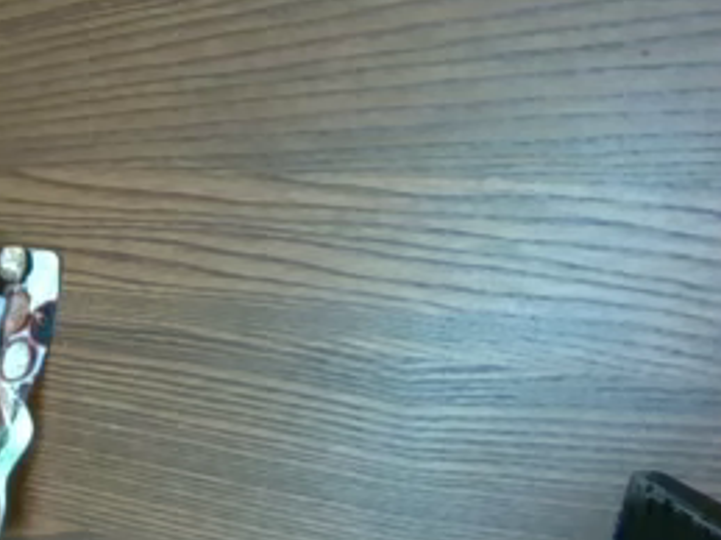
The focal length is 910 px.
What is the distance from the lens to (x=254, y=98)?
1.319 ft

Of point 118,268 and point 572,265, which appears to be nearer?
point 572,265

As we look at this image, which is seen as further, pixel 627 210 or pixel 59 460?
pixel 59 460

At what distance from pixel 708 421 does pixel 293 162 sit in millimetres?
182

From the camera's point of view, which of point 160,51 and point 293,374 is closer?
point 293,374

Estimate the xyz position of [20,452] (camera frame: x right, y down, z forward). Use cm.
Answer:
(-15.8, 8.6, 40.9)

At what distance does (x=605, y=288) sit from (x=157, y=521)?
0.206 meters

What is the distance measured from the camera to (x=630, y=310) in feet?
1.180

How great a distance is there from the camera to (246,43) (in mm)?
406

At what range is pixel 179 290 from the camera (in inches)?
15.73

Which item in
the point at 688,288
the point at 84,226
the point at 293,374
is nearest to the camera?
the point at 688,288

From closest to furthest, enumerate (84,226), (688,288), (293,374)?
(688,288)
(293,374)
(84,226)

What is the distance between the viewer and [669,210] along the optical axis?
0.361 metres

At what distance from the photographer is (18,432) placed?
40.8 cm

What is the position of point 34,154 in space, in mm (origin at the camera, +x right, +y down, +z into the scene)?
(-161, -56, 425)

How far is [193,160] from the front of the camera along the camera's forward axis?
40.5cm

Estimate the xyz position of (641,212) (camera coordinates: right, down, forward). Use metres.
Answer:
(0.101, -0.022, 0.363)

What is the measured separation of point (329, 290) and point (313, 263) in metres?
0.014

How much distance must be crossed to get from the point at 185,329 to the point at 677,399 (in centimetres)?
19.2

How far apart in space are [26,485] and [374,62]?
249 millimetres

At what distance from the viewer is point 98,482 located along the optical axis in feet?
1.307

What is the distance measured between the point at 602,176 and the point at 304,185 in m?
0.117

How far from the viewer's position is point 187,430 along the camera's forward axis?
15.44 inches
